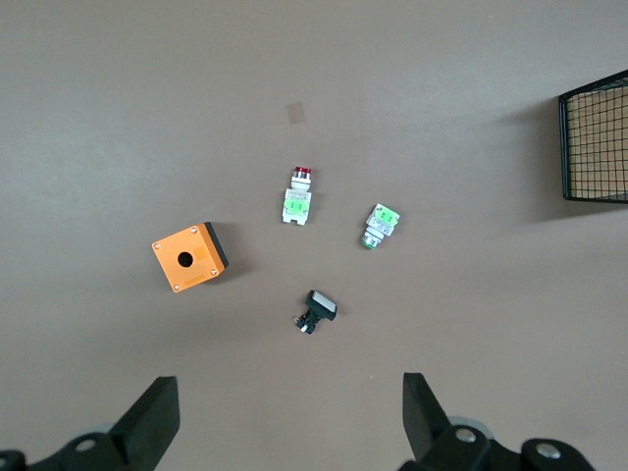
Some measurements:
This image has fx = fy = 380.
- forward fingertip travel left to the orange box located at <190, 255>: 37.6 cm
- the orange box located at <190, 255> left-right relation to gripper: left
